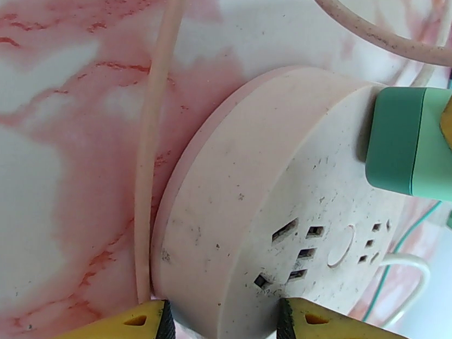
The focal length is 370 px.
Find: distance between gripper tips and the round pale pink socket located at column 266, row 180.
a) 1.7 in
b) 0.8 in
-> a
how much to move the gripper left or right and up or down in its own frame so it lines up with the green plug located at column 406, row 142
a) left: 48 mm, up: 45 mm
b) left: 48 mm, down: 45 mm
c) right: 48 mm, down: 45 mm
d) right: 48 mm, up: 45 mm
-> d
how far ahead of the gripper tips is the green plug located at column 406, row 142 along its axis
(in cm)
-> 0.5 cm
